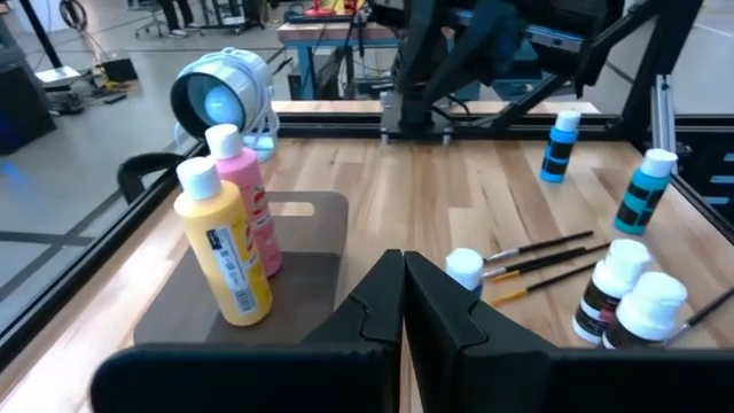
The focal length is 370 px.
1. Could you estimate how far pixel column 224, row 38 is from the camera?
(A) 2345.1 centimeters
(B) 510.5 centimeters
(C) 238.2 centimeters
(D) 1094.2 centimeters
(B) 510.5 centimeters
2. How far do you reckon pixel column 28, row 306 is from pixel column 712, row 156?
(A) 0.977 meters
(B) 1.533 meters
(A) 0.977 meters
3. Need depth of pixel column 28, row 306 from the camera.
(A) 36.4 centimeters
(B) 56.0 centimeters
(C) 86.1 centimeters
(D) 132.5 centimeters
(A) 36.4 centimeters
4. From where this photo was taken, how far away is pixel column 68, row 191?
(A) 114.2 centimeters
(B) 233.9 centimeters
(B) 233.9 centimeters
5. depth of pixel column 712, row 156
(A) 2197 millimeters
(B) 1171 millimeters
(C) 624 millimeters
(C) 624 millimeters
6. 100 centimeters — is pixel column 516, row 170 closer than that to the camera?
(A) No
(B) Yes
(B) Yes
